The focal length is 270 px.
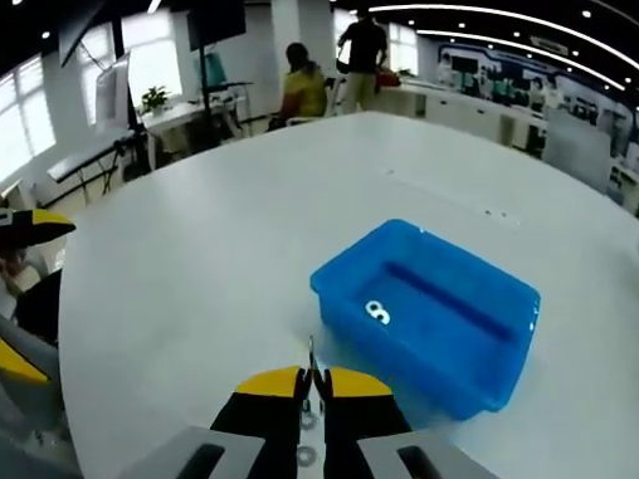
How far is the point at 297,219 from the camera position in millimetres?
365

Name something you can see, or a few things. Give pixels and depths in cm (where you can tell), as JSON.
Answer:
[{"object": "tweezers", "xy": [312, 358]}, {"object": "container", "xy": [403, 343], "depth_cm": 15.1}]

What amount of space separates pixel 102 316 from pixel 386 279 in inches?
12.77

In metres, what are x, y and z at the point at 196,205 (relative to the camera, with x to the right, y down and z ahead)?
(-0.208, -0.058, 0.416)

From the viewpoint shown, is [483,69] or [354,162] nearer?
[354,162]

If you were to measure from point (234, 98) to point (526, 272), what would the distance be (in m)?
2.398

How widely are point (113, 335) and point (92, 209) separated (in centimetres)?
43.6

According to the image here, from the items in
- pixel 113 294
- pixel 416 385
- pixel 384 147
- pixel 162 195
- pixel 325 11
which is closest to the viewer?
pixel 416 385

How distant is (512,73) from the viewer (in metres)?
3.225

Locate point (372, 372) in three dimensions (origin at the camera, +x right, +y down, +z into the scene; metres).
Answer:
(0.042, 0.104, 0.186)

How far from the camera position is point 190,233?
13.71 inches

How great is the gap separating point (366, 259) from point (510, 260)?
0.666 feet

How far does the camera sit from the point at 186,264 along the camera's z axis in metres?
0.294

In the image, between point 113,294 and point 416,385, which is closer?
point 416,385

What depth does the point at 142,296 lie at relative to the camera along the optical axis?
250mm

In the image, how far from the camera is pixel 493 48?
3474 mm

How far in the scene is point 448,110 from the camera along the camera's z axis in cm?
214.3

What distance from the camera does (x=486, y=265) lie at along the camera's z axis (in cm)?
20.0
